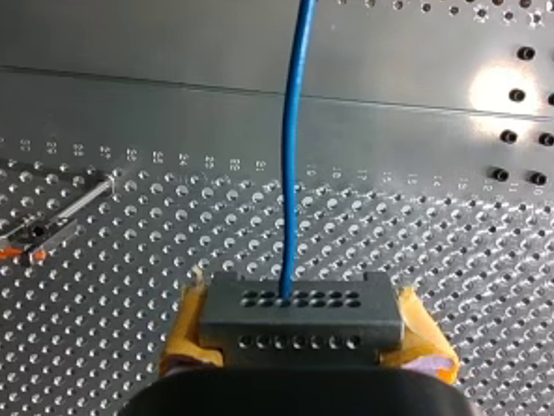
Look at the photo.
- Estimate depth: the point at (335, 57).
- Close to 41.7 cm.
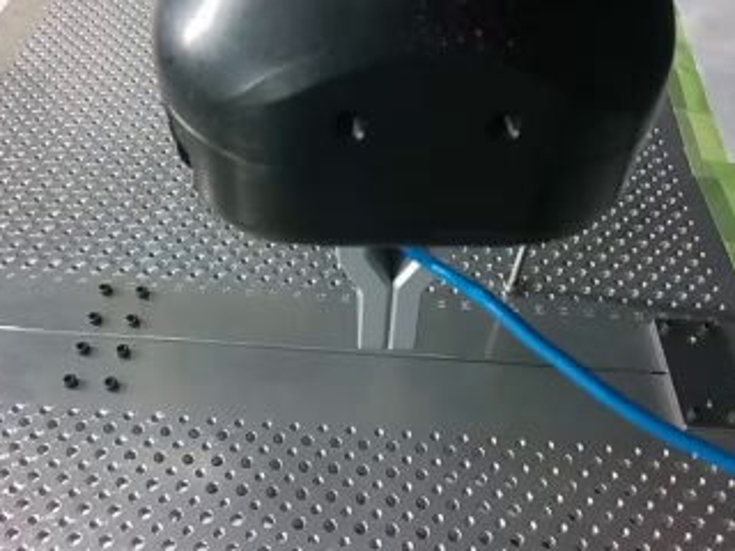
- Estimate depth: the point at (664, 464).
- Close to 49.0 cm.
